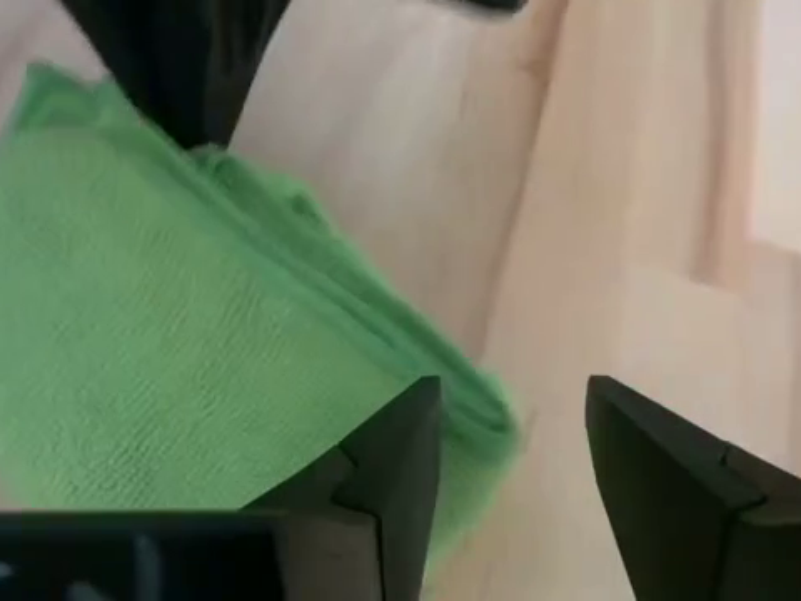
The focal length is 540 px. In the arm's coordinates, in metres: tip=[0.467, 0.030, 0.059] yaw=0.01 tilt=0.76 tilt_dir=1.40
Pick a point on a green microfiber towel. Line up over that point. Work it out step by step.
Green microfiber towel: pixel (181, 339)
Going straight down, the gripper lands at: (480, 434)
Error right in the picture ≈ -0.082 m
Error up in the picture ≈ 0.021 m
Picture right, in the arm's axes = (cos(yaw), sin(yaw)) = (cos(0.01), sin(0.01)) = (1.000, 0.010)
Picture up, in the arm's axes = (-sin(yaw), cos(yaw)) = (-0.010, 1.000)
Move = error right × picture right + error up × picture up = -0.082 × (1.000, 0.010) + 0.021 × (-0.010, 1.000) = (-0.082, 0.020) m
New position = tip + move = (0.467, 0.030) + (-0.082, 0.020) = (0.385, 0.050) m
Distance to move = √((-0.082)² + 0.020²) = 0.084 m
Already lined up (within 0.02 m)? 0.084 ≥ 0.02, so no
